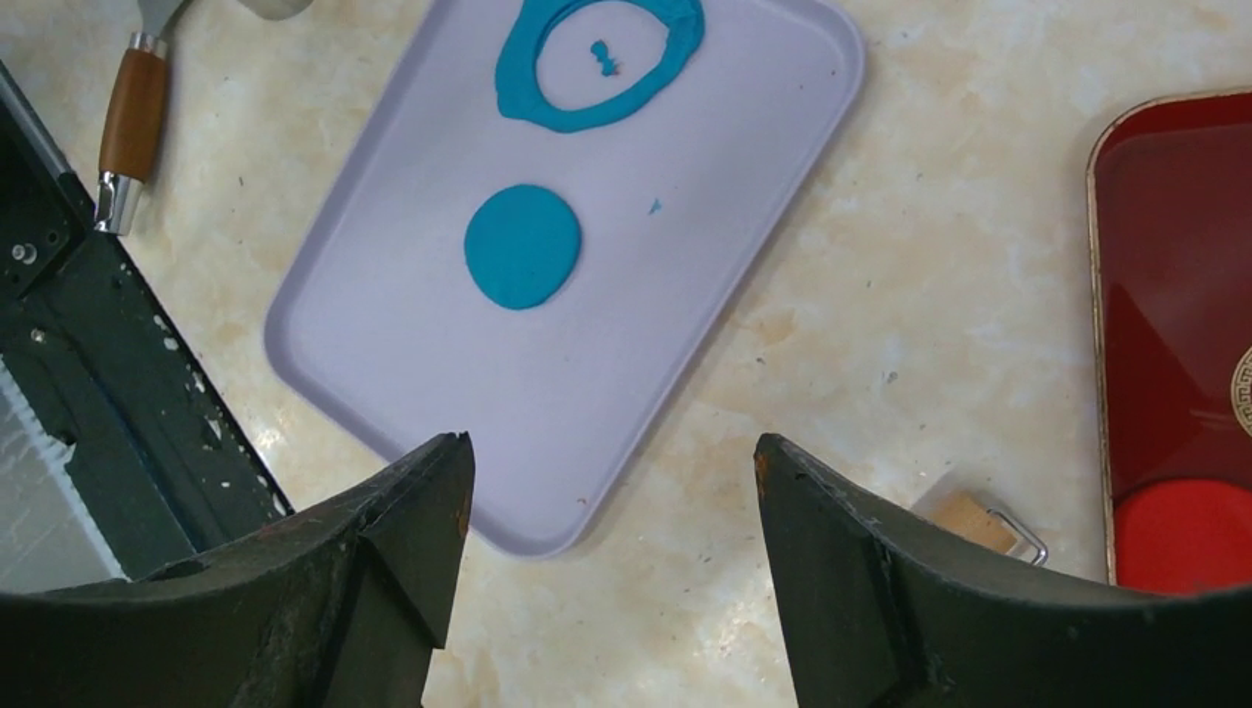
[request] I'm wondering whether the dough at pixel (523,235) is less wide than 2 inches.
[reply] No
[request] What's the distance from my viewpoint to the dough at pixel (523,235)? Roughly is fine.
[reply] 13 inches
